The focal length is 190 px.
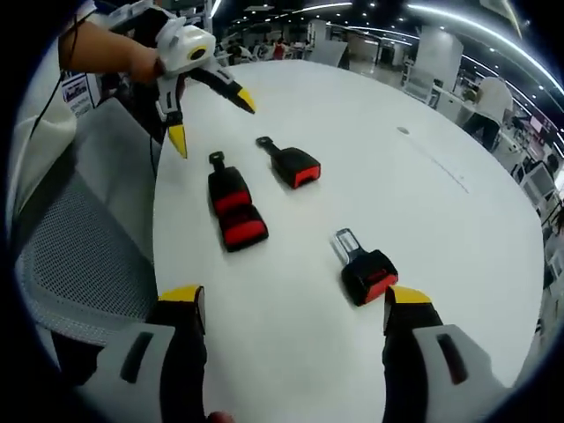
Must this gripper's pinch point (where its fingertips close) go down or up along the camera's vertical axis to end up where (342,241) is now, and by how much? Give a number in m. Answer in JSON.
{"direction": "up", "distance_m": 0.026}

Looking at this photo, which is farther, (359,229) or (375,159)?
(375,159)

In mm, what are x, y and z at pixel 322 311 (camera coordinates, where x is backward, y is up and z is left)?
(-167, -100, -35)

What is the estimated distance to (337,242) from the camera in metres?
0.218

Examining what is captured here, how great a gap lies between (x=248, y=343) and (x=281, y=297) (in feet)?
0.194

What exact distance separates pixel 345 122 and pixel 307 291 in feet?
1.366

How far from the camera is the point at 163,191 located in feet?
0.888

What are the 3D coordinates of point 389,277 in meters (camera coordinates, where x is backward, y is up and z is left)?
(-0.166, -0.068, -0.107)

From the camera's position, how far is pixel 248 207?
21.9cm

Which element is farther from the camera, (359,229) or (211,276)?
(359,229)

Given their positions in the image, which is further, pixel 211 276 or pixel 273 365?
pixel 211 276

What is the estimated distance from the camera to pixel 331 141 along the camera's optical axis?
0.368 metres

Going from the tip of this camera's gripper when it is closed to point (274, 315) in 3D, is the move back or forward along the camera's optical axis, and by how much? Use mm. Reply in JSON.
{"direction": "forward", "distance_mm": 38}

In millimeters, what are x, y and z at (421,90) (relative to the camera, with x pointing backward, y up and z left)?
(-1592, 1606, -1779)

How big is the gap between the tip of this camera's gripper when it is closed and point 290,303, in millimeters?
56

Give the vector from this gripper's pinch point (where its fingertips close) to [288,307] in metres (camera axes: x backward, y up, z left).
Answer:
(-0.044, -0.034, 0.003)

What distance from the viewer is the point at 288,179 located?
0.267 m

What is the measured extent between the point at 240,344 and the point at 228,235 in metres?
0.115

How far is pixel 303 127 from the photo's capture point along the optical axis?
0.397m

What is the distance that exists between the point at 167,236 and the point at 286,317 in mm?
184

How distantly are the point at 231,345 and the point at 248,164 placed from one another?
271 mm

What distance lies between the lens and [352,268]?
0.569ft

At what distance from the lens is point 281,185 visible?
0.279 m

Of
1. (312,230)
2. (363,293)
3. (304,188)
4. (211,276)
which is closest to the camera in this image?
(363,293)

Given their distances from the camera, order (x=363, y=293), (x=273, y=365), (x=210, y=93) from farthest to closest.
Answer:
1. (x=210, y=93)
2. (x=363, y=293)
3. (x=273, y=365)

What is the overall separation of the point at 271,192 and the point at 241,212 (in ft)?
0.244

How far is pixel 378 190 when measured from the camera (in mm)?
279
